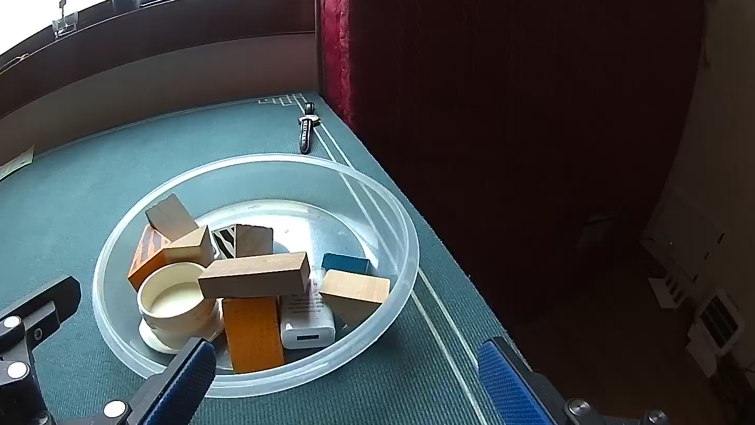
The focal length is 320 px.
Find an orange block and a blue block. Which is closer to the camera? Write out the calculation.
Orange block: at (252, 332), depth ≈ 16.7 cm
Blue block: at (334, 261), depth ≈ 21.3 cm
Comparison: 16.7 < 21.3
Closer: orange block
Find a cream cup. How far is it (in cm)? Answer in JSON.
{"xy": [189, 308], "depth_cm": 16.4}
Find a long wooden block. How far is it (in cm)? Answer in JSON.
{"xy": [273, 273], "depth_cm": 16.3}
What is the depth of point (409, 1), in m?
0.353
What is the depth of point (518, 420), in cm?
7.4
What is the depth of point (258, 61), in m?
0.570
